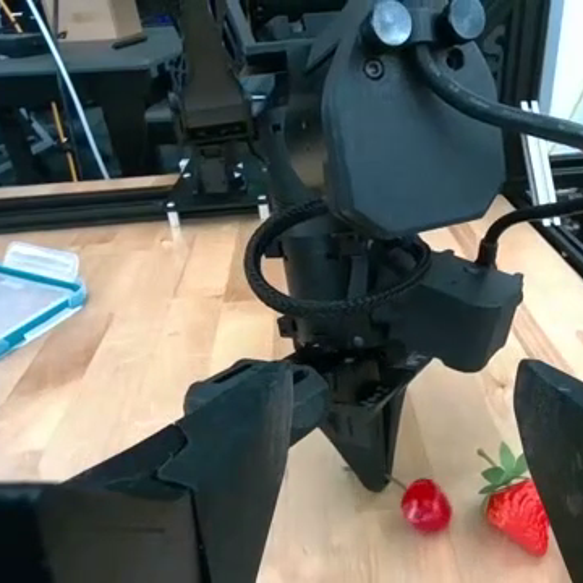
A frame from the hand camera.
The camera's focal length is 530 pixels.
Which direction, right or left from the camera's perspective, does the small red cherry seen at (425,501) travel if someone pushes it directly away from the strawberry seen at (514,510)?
left
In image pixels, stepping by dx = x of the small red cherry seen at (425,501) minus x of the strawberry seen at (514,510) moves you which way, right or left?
left
